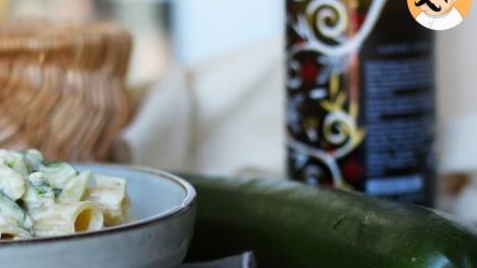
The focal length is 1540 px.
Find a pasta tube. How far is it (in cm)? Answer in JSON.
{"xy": [67, 219], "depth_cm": 85.2}
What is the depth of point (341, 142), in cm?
109.8
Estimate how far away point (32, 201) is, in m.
0.861
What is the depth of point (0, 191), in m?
0.851
